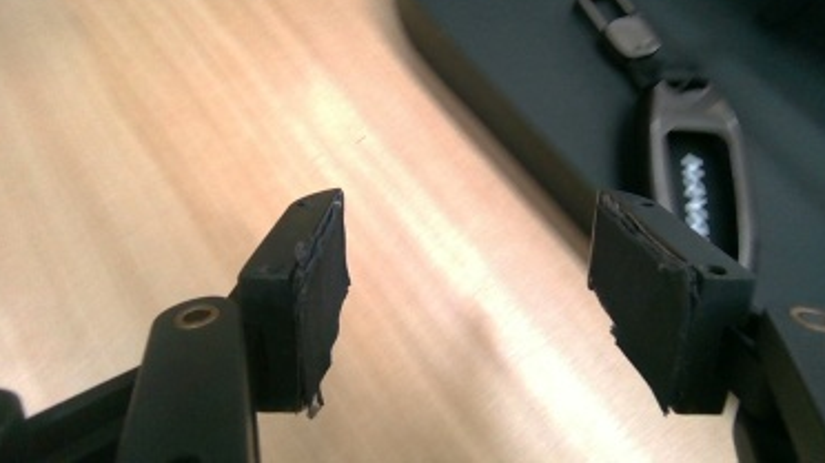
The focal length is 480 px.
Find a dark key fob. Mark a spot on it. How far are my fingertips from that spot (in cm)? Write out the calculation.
Where the fingertips would meet: at (465, 224), depth: about 11.2 cm
Dark key fob: at (697, 180), depth: about 17.3 cm
Ahead = object depth - fingertip depth = 17.3 - 11.2 = 6.1 cm
Right of the fingertips: about 8.9 cm
Down from the fingertips: about -1.2 cm
Distance = sqrt(ahead^2 + right^2 + down^2) = sqrt(6.1^2 + 8.9^2 + (-1.2)^2) = 10.9 cm
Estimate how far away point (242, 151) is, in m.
0.186
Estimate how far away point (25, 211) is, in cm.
17.4
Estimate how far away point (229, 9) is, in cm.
21.1
